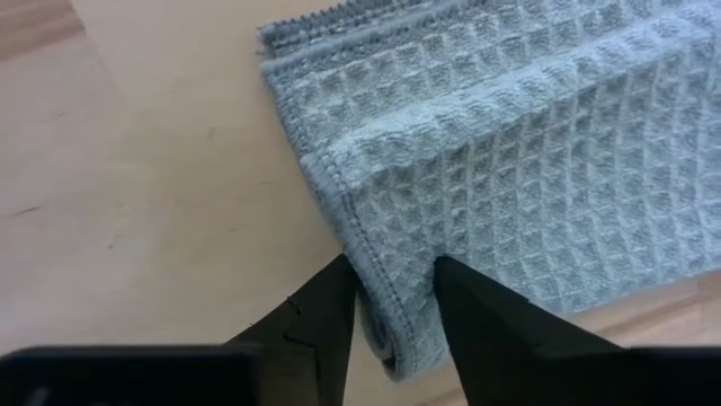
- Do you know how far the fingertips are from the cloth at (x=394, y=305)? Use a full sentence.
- Distance from the claw tips to the cloth at (x=394, y=305) is estimated at 0.5 in.
